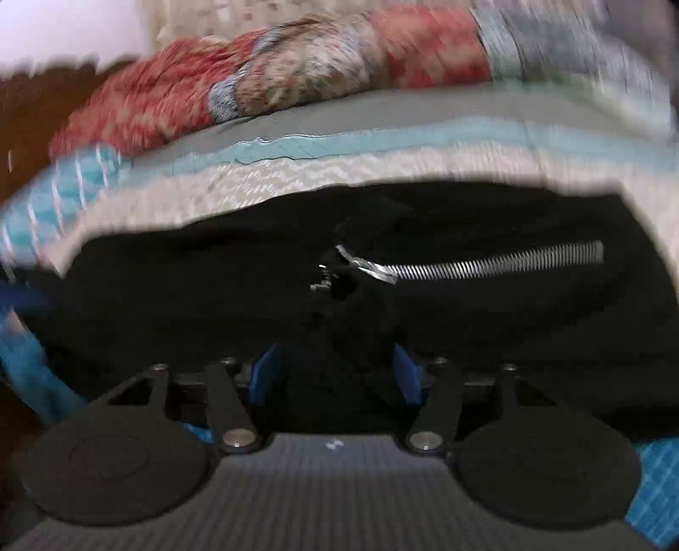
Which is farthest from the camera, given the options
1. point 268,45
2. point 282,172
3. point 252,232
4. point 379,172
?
point 268,45

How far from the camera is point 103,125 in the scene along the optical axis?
2.414 feet

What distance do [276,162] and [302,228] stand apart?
0.861 ft

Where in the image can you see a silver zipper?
(488, 265)

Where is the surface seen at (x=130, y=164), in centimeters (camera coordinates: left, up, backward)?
(61.5, 33.1, -75.7)

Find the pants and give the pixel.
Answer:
(467, 318)

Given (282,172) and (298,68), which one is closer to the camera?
(282,172)

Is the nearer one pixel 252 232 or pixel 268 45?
pixel 252 232

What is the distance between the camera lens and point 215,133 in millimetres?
673

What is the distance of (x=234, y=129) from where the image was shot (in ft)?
2.157

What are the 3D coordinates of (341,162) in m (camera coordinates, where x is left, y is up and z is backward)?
(-0.007, 0.152, -0.409)

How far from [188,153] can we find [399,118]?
47.1cm

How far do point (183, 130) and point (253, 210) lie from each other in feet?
2.047

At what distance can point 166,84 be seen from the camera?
85.1cm

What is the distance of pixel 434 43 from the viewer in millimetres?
513

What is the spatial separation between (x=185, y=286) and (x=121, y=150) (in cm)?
83.7

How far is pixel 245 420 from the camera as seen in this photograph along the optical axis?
6.2 cm

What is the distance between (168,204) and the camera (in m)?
0.448

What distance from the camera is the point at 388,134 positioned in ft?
1.446
